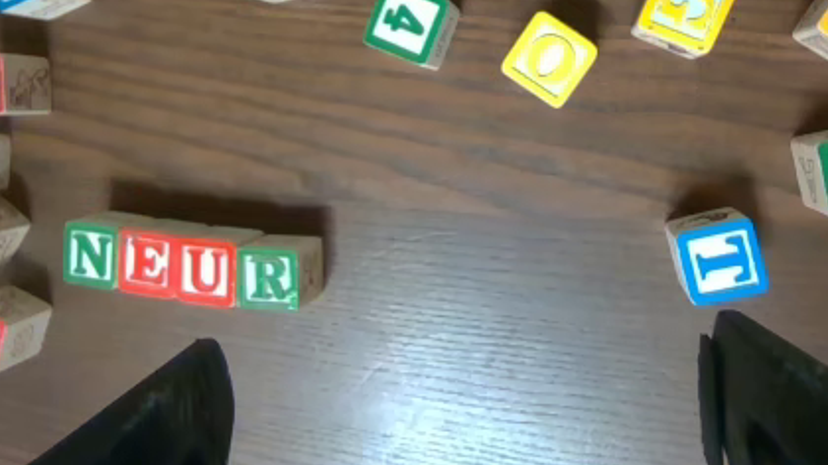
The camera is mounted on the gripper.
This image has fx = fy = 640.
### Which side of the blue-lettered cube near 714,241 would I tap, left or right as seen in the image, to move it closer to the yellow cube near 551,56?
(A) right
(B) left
A

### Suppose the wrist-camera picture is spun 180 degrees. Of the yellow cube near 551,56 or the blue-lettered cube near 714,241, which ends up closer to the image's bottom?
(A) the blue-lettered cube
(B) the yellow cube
B

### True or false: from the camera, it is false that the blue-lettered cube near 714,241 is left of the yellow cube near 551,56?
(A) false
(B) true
B

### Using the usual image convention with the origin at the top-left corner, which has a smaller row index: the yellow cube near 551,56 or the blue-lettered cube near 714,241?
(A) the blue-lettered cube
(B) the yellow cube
B

